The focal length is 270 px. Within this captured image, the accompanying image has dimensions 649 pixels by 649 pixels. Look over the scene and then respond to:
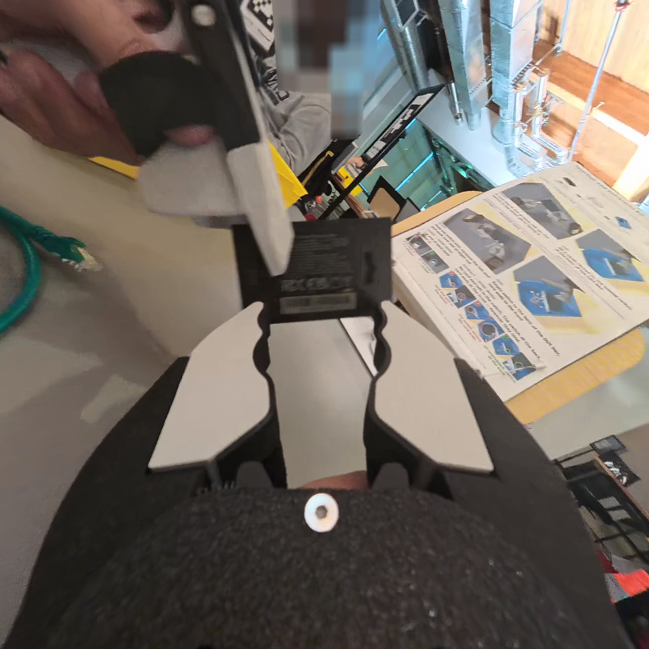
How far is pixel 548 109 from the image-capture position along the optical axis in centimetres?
396.1

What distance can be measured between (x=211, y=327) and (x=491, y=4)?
4442 millimetres

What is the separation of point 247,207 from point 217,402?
83mm

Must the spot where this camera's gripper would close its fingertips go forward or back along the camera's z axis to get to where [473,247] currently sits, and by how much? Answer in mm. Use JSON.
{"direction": "forward", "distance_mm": 278}

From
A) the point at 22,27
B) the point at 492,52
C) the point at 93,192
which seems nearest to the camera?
the point at 22,27

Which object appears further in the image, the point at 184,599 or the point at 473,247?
the point at 473,247

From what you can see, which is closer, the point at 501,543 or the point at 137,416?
the point at 501,543

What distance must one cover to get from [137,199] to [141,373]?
0.681 feet

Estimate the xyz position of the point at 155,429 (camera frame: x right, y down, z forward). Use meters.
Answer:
(-0.042, 0.026, 0.068)

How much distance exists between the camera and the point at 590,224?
1.412 feet

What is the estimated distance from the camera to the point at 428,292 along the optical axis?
0.40 m

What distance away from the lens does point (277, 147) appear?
949 millimetres

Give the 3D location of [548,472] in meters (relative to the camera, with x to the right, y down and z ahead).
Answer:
(0.049, 0.032, 0.060)

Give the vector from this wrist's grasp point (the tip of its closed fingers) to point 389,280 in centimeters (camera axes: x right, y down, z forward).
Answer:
(3.7, -1.4, 0.5)

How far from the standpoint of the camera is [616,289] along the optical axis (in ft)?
1.23

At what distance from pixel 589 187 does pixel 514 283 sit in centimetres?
27.4

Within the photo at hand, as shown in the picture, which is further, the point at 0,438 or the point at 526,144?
the point at 526,144

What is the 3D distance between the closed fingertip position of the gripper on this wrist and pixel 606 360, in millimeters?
407

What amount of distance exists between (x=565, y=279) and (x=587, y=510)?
501.5 cm

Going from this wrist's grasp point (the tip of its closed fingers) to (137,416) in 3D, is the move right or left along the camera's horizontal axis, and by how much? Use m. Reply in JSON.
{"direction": "left", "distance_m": 0.048}

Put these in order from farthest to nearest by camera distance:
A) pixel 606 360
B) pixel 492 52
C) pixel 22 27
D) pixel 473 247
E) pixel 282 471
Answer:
pixel 492 52 > pixel 473 247 > pixel 606 360 > pixel 282 471 > pixel 22 27

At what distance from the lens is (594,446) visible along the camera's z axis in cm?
376.3

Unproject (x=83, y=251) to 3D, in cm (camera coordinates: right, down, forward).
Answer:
(-16.2, -4.9, 18.4)

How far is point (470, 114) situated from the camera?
14.712 feet

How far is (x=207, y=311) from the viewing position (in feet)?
0.84

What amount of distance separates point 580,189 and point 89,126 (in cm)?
66.4

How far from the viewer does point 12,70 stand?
0.11 meters
